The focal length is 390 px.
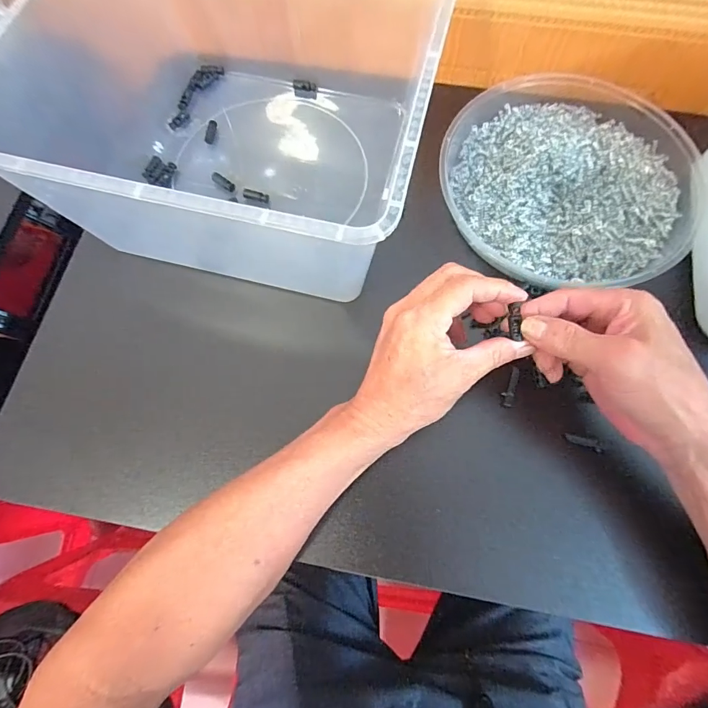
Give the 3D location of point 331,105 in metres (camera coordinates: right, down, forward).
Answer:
(-0.024, -0.269, 0.425)

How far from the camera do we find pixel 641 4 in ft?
1.129

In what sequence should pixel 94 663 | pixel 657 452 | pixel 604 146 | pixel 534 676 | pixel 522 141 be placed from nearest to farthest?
1. pixel 94 663
2. pixel 657 452
3. pixel 604 146
4. pixel 522 141
5. pixel 534 676

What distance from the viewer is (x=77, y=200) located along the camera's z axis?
315 millimetres

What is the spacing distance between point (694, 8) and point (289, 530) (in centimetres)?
54.2

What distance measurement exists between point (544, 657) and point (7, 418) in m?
0.584

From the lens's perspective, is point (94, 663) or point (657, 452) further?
point (657, 452)

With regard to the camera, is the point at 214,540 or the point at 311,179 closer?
the point at 214,540

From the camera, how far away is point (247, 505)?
0.836 ft

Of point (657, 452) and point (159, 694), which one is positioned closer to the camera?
point (159, 694)

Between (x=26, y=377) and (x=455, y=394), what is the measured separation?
1.176ft

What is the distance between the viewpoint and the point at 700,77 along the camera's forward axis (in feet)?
1.283

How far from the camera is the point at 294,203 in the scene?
398 millimetres

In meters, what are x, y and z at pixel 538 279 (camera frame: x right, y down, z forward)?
(0.161, -0.065, 0.343)

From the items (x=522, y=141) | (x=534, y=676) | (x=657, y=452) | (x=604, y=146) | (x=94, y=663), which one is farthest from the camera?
(x=534, y=676)

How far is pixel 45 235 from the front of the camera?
0.425 m

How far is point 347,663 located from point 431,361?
0.362 meters

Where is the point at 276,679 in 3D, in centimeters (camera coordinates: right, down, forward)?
(-7.8, 33.1, 39.8)

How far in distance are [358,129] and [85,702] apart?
49.5 centimetres

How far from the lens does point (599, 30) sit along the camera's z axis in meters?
0.370

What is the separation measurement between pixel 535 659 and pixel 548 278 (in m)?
0.415

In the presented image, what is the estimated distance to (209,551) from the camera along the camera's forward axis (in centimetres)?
24.6

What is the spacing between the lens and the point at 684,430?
0.231 m
